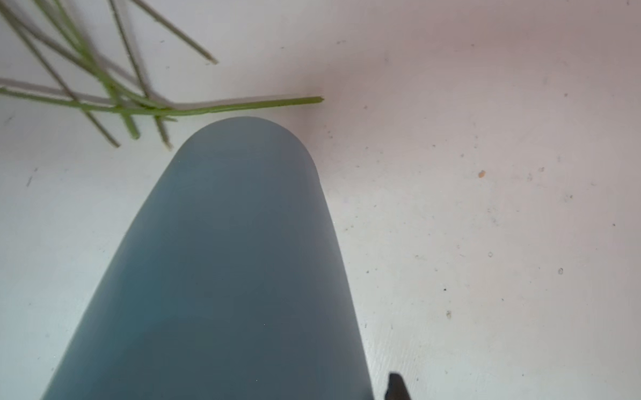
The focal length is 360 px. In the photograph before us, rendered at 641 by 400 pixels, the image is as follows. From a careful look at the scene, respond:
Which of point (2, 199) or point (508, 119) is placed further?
point (2, 199)

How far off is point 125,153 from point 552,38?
16.98 inches

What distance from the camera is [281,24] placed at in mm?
349

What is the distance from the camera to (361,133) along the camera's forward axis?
0.351 meters

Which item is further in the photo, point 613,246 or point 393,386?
point 613,246

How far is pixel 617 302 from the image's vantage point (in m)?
0.350

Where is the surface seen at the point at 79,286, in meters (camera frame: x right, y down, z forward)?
(-0.220, 0.075, 0.371)

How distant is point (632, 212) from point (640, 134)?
7.8cm

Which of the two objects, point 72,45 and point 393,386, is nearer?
point 393,386

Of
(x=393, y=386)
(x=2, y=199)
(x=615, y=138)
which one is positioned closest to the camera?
(x=393, y=386)

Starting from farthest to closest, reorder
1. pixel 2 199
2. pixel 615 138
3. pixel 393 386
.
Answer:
pixel 2 199
pixel 615 138
pixel 393 386

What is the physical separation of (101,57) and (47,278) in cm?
19.7

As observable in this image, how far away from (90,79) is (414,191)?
1.043 feet

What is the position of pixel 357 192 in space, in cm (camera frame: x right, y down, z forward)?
(3.9, -0.7, 35.5)

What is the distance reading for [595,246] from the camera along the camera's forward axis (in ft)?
1.139

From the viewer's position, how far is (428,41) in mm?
343

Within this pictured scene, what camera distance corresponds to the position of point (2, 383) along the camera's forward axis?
379 millimetres

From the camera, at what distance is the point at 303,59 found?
1.148 feet

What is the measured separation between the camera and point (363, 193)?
1.163 ft

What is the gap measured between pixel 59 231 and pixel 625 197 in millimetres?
561

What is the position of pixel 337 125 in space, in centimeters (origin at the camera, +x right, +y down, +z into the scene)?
(1.9, -6.8, 35.2)

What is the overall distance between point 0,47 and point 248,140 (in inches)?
13.35

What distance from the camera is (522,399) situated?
14.15 inches
